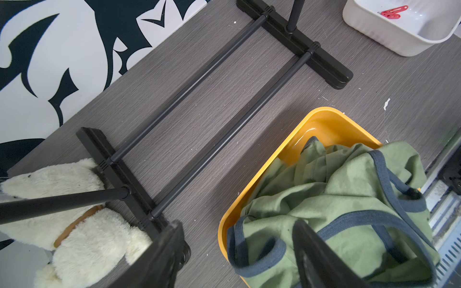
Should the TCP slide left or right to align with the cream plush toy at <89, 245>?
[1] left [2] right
1
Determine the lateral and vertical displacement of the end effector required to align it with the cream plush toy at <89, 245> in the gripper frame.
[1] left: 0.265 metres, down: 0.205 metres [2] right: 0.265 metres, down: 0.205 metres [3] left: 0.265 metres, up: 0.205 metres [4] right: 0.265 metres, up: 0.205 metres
1
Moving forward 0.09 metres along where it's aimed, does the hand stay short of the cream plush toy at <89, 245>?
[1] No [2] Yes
2
